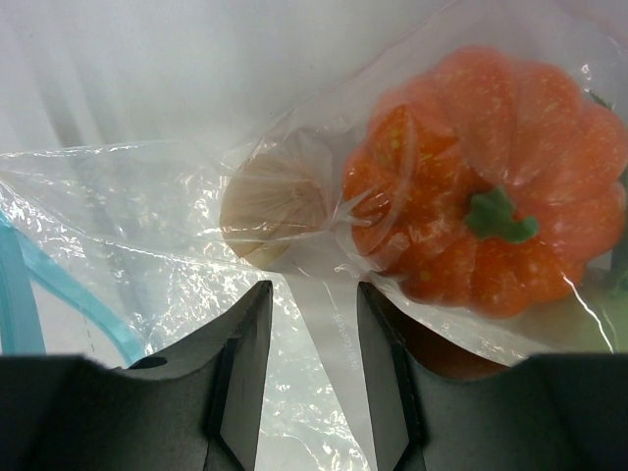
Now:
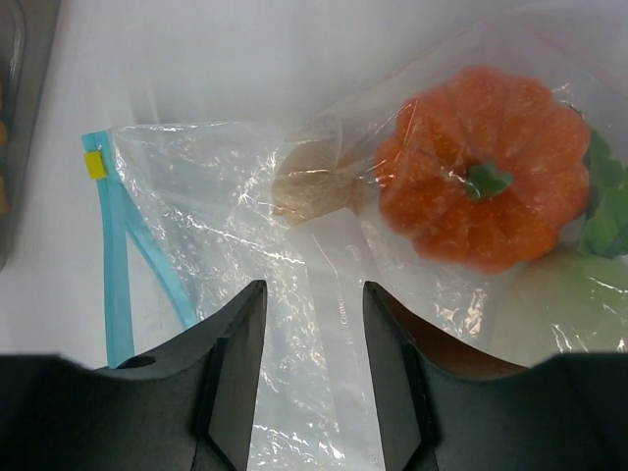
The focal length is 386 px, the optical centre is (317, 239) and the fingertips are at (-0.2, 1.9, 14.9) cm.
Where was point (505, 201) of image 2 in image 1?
[519, 239]
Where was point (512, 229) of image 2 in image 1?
[528, 272]
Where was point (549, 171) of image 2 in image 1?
[579, 199]
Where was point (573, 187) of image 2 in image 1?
[610, 218]
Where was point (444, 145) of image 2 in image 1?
[435, 168]
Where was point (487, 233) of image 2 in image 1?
[494, 276]
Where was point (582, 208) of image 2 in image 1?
[618, 239]
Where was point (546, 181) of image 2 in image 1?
[573, 212]
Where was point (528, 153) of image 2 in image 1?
[550, 177]
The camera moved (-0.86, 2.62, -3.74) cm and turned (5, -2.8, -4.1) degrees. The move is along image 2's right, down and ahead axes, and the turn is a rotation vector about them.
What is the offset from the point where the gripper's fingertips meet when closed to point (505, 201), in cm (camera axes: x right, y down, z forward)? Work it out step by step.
Match in image 1: (519, 239)
Lens distortion: small
Without the rotation = (519, 239) rotated by (-5, 2.8, 4.1) degrees = (543, 289)
Shift in y = 289 - 201 = 88 px
Pixels from centre = 289 - 239 = 50 px
Depth = (focal length * move down - pixels from centre * move ahead) / shift = (386 * 2.62 - 50 * (-3.74)) / 88 = (1011.32 - (-187)) / 88 = 1198.32 / 88 = 13.6 cm
Right of the camera = (x - centre x) * depth / focal length = (505 - 317) * 13.6 / 386 = 6.6 cm
Down from the camera = (y - centre y) * depth / focal length = (201 - 239) * 13.6 / 386 = -1.3 cm
Offset = (right, down, depth) - fingertips = (6.6, -1.3, 13.6) - (-0.2, 1.9, 14.9) = (6.8, -3.2, -1.3) cm
Between the fingers? no
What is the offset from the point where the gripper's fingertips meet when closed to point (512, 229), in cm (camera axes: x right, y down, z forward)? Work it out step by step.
Match in image 1: (528, 272)
Lens distortion: small
Without the rotation = (528, 272) rotated by (-5, 2.8, 4.1) degrees = (552, 324)
Shift in y = 324 - 229 = 95 px
Pixels from centre = 324 - 239 = 85 px
Depth = (focal length * move down - pixels from centre * move ahead) / shift = (386 * 2.62 - 85 * (-3.74)) / 95 = (1011.32 - (-317.9)) / 95 = 1329.22 / 95 = 14.0 cm
Right of the camera = (x - centre x) * depth / focal length = (512 - 317) * 14.0 / 386 = 7.1 cm
Down from the camera = (y - centre y) * depth / focal length = (229 - 239) * 14.0 / 386 = -0.4 cm
Offset = (right, down, depth) - fingertips = (7.1, -0.4, 14.0) - (-0.2, 1.9, 14.9) = (7.3, -2.3, -0.9) cm
Between the fingers? no
